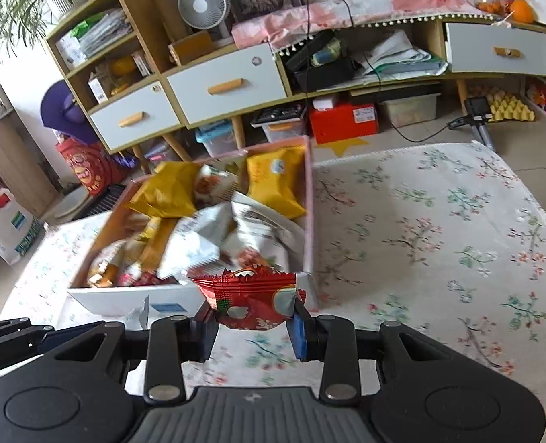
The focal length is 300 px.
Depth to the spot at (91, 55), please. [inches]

31.7 in.

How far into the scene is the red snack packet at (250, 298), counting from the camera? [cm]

11.3 cm.

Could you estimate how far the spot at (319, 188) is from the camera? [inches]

12.8 in.

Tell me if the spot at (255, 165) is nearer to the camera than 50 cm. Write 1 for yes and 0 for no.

1

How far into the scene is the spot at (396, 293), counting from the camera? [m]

0.208 m.

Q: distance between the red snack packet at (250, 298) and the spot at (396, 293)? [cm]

14.1 cm.

